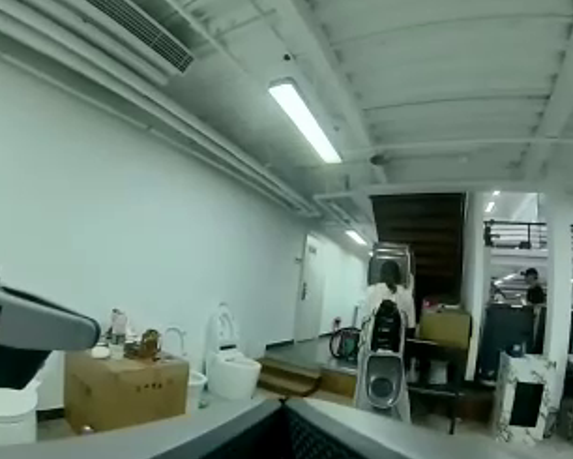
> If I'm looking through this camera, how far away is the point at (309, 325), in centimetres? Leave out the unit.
516
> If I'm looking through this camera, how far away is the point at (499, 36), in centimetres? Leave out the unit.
135
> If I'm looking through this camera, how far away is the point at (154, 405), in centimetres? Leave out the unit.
142
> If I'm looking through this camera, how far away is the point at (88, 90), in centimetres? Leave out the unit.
188
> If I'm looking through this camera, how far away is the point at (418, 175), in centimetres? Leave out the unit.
337
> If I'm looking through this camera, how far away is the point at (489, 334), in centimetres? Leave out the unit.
265
